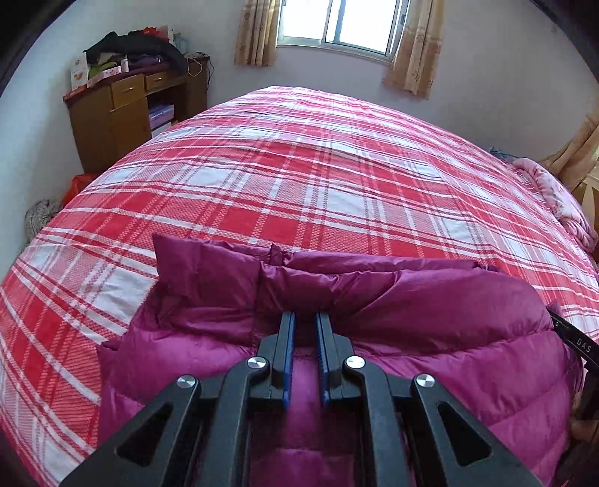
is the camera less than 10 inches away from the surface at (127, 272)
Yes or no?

yes

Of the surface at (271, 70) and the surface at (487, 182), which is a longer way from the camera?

surface at (271, 70)

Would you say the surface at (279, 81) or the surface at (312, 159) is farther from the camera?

surface at (279, 81)

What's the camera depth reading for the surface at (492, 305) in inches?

5.0

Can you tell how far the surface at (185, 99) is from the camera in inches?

54.0

